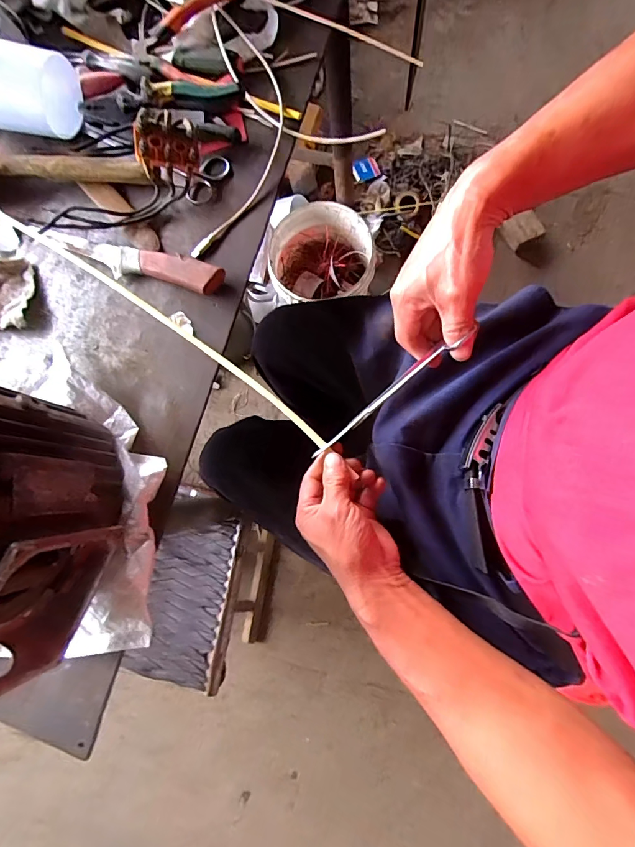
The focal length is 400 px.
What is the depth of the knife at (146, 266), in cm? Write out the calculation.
Edge pixels: (45, 236), (224, 270)
Actual span across the line of sight ~ 19.6 cm
Span in pixels = sqrt((224 - 45)**2 + (270 - 236)**2) = 182 px
Depth = focal length * actual span / span in pixels = 400 * 19.6 / 182 = 43.1 cm
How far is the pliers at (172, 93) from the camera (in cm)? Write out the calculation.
Edge pixels: (117, 93), (242, 96)
Actual span across the line of sight ~ 14.0 cm
Span in pixels = sqrt((242 - 117)**2 + (96 - 93)**2) = 125 px
Depth = focal length * actual span / span in pixels = 400 * 14.0 / 125 = 44.8 cm
